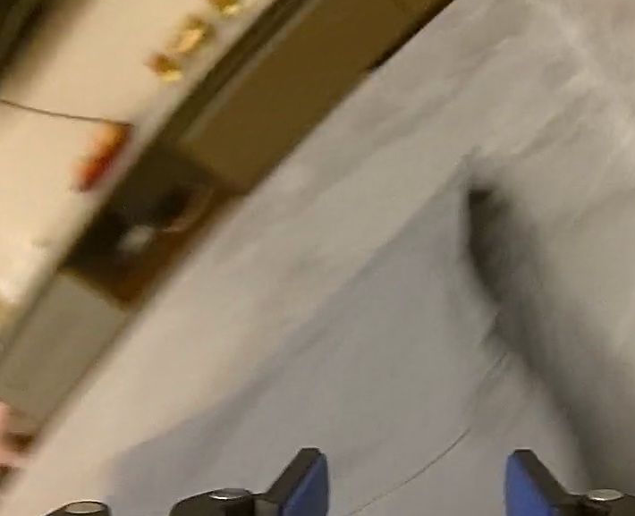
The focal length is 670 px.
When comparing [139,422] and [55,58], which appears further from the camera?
[55,58]

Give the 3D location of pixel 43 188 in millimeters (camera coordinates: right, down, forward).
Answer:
(-859, -230, 1969)

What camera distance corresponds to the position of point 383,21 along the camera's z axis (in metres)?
1.389

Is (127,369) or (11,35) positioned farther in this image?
(11,35)

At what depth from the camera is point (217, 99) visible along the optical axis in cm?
147.6

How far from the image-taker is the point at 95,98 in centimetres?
182.8

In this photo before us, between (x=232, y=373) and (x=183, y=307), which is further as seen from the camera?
(x=183, y=307)

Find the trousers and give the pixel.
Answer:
(364,377)

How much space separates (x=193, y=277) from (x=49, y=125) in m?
1.449

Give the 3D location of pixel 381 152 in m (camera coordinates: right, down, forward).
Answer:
(0.045, -0.076, 0.477)

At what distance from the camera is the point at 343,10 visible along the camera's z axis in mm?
1373

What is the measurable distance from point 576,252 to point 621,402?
0.262ft

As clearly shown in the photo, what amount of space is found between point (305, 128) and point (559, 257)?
1277mm

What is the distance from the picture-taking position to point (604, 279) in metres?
0.251

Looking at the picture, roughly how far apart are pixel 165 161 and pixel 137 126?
131mm

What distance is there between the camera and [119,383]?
0.653 metres

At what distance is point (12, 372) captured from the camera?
1.916 meters

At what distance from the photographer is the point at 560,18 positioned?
39.6 cm
